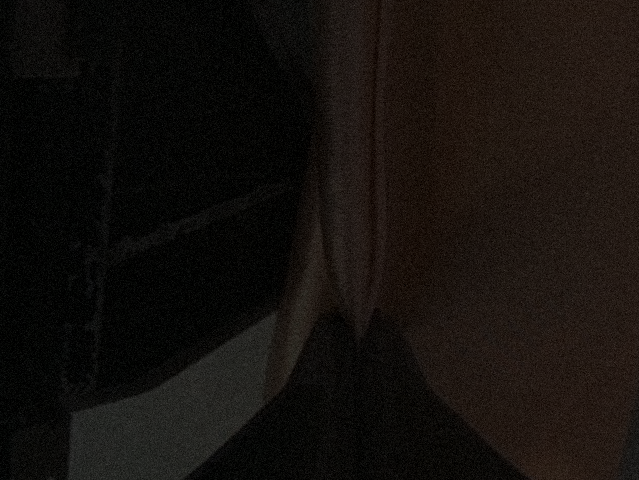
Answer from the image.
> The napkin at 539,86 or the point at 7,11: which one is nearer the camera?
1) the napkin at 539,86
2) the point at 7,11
2
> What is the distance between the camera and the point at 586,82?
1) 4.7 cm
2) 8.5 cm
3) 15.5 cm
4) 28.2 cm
3
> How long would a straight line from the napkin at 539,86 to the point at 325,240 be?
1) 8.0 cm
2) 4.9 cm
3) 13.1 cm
2
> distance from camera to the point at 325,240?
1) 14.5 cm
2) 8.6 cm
1
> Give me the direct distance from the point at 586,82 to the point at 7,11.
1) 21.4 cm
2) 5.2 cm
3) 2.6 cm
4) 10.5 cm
4
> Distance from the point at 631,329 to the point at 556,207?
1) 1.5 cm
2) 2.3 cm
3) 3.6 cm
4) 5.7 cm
3
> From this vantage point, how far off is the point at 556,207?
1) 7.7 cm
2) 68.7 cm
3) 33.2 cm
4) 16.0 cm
4
